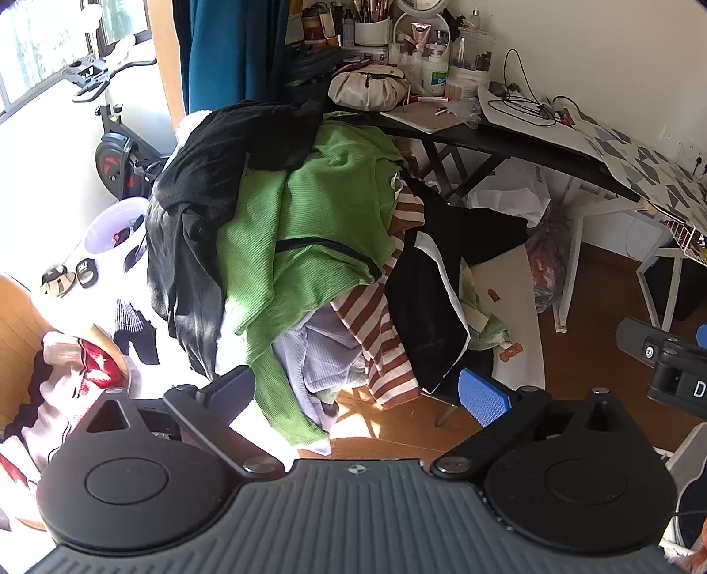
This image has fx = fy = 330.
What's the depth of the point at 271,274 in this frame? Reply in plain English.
426 millimeters or so.

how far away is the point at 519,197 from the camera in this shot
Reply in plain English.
Somewhere near 1073 millimeters.

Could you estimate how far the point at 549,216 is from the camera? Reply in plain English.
I'd say 1185 millimeters.

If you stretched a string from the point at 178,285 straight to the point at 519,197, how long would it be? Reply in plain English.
Around 1118 millimeters, point to point.

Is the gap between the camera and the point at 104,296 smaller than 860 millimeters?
no

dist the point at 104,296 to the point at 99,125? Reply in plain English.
It's about 1036 millimeters.

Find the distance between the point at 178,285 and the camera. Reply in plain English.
Depth: 503 millimeters.

